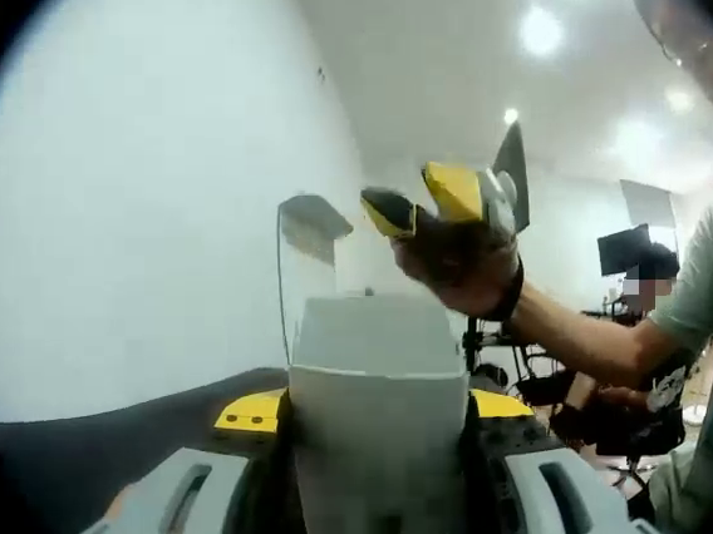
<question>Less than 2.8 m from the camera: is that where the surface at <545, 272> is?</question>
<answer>yes</answer>
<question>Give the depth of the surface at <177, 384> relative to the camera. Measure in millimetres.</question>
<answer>435</answer>
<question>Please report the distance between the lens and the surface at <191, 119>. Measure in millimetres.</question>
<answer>487</answer>
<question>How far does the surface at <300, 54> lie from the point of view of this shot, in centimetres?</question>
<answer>106</answer>
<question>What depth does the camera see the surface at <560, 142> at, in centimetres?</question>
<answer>180</answer>
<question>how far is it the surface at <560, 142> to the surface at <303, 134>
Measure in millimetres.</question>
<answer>2390</answer>
